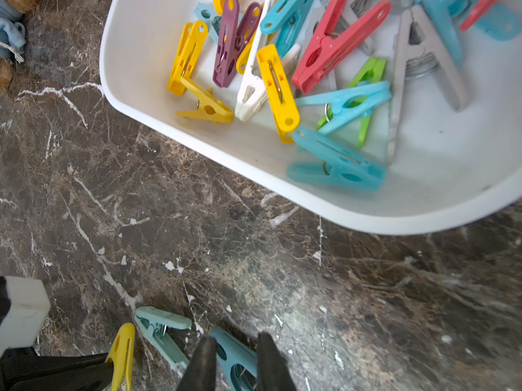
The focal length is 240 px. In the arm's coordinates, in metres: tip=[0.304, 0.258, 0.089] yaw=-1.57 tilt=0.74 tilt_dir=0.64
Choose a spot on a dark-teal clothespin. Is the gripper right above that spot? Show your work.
Dark-teal clothespin: pixel (237, 359)
Where the gripper would land: (291, 303)
Gap right in the picture: about -0.034 m
Gap up in the picture: about -0.035 m
Picture right, in the arm's axes = (cos(yaw), sin(yaw)) = (cos(-1.57), sin(-1.57)) = (0.001, -1.000)
Picture up, in the arm's axes = (-sin(yaw), cos(yaw)) = (1.000, 0.001)
Move = gap right * picture right + gap up * picture up = -0.034 * (0.001, -1.000) + (-0.035) * (1.000, 0.001) = (-0.035, 0.034) m
Target = tip + move = (0.304, 0.258) + (-0.035, 0.034) = (0.269, 0.292) m
Distance to move = sqrt((-0.035)^2 + 0.034^2) = 0.049 m
Lined up (within 0.02 m)? 0.049 >= 0.02, so no
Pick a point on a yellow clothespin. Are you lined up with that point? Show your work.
Yellow clothespin: pixel (120, 354)
Where the gripper would land: (291, 303)
Gap right in the picture: about -0.143 m
Gap up in the picture: about -0.052 m
Picture right, in the arm's axes = (cos(yaw), sin(yaw)) = (cos(-1.57), sin(-1.57)) = (0.001, -1.000)
Picture up, in the arm's axes = (-sin(yaw), cos(yaw)) = (1.000, 0.001)
Move = gap right * picture right + gap up * picture up = -0.143 * (0.001, -1.000) + (-0.052) * (1.000, 0.001) = (-0.052, 0.143) m
Target = tip + move = (0.304, 0.258) + (-0.052, 0.143) = (0.252, 0.401) m
Distance to move = sqrt((-0.052)^2 + 0.143^2) = 0.152 m
Lined up (within 0.02 m)? 0.152 >= 0.02, so no
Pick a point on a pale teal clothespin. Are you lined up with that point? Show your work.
Pale teal clothespin: pixel (154, 320)
Where the gripper would land: (291, 303)
Gap right in the picture: about -0.114 m
Gap up in the picture: about -0.023 m
Picture right, in the arm's axes = (cos(yaw), sin(yaw)) = (cos(-1.57), sin(-1.57)) = (0.001, -1.000)
Picture up, in the arm's axes = (-sin(yaw), cos(yaw)) = (1.000, 0.001)
Move = gap right * picture right + gap up * picture up = -0.114 * (0.001, -1.000) + (-0.023) * (1.000, 0.001) = (-0.023, 0.114) m
Target = tip + move = (0.304, 0.258) + (-0.023, 0.114) = (0.281, 0.372) m
Distance to move = sqrt((-0.023)^2 + 0.114^2) = 0.116 m
Lined up (within 0.02 m)? 0.116 >= 0.02, so no
